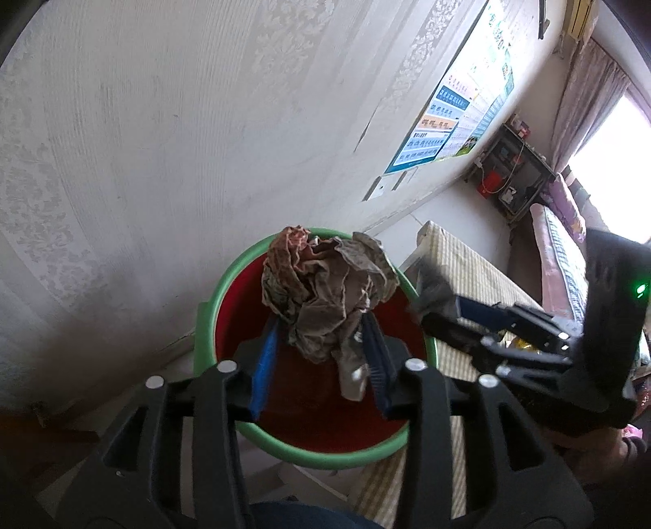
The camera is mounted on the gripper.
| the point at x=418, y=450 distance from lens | 4.2 cm |
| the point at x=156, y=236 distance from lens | 25.1 cm |
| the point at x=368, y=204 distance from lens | 72.3 cm |
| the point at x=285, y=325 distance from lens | 11.2 cm |
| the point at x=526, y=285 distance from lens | 101.6 cm |
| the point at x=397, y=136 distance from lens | 49.8 cm |
